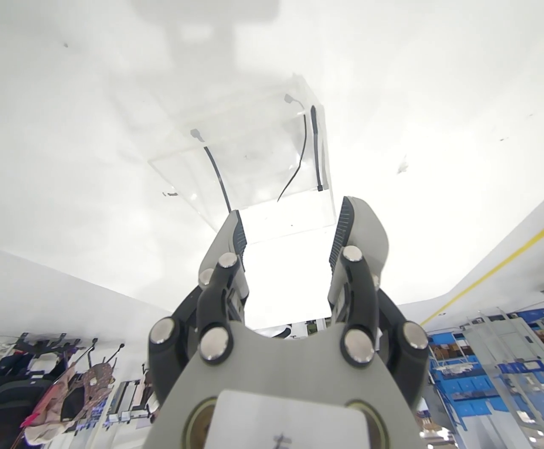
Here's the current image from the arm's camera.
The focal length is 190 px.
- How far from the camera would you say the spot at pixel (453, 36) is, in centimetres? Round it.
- about 11 centimetres
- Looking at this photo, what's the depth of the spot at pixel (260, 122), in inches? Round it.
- about 5 inches
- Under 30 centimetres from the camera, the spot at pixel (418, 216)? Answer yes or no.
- yes
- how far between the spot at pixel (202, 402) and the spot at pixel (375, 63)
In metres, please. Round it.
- about 0.17 metres
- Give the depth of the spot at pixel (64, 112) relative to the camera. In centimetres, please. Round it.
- about 11 centimetres
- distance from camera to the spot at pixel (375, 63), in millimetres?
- about 111 millimetres
